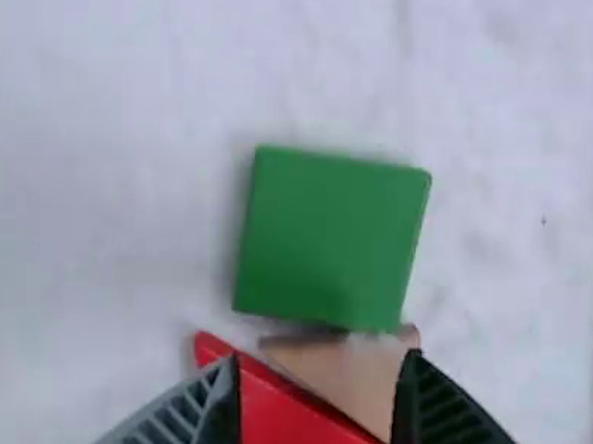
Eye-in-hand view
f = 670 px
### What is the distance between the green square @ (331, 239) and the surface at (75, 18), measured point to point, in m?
0.066

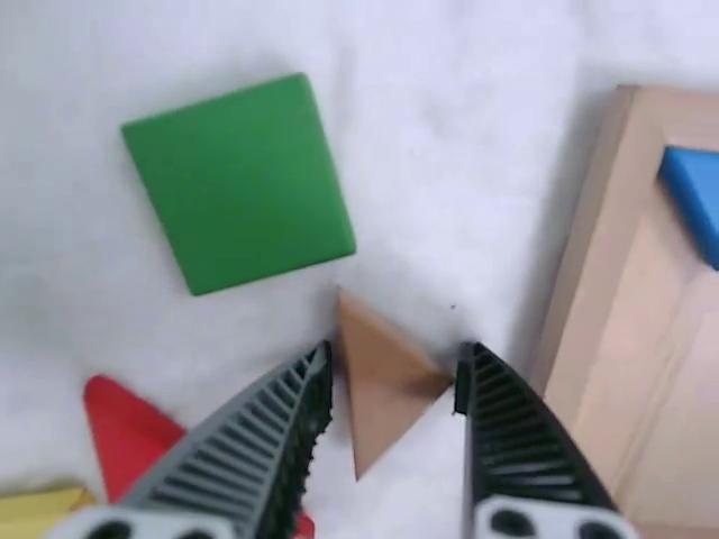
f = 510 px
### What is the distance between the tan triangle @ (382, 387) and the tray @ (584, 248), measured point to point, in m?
0.051

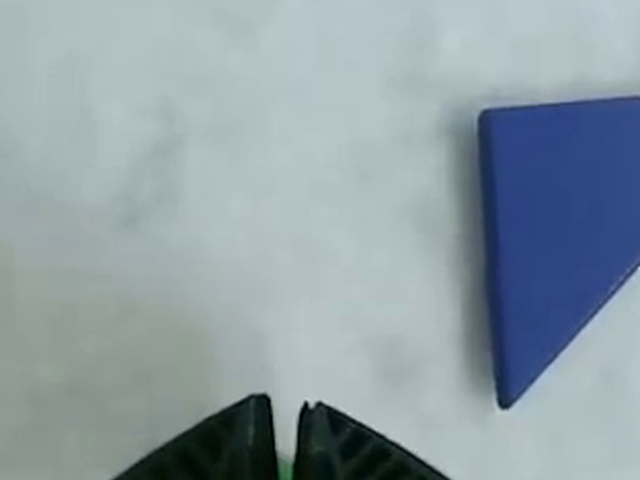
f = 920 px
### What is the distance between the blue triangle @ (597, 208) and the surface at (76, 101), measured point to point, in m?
0.085

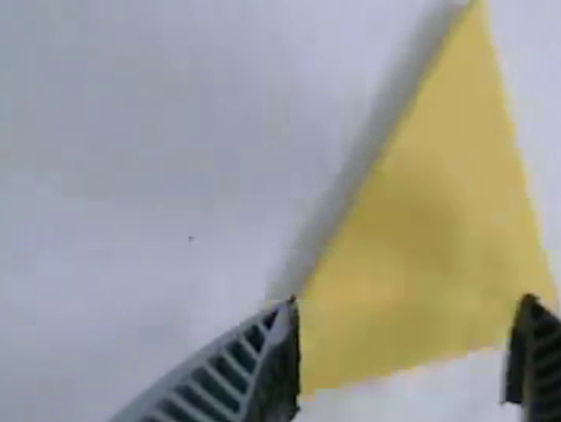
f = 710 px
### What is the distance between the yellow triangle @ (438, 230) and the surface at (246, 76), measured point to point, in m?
0.050

